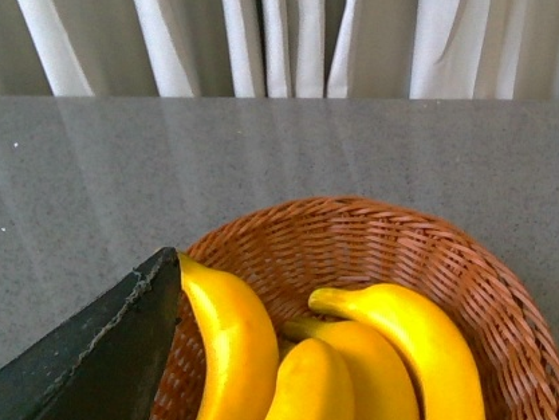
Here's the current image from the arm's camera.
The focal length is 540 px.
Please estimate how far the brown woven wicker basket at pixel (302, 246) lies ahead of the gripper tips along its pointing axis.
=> Approximately 21.0 cm.
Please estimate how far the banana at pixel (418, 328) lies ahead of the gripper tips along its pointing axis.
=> Approximately 13.6 cm.
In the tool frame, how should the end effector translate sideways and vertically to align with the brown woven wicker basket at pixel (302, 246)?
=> It's 4.8 cm to the left and 17.7 cm down in the gripper's frame.
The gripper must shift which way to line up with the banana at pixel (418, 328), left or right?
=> Right!
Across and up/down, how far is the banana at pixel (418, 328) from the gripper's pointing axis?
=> The alignment correction needed for the banana at pixel (418, 328) in the gripper's frame is 2.6 cm to the right and 17.3 cm down.
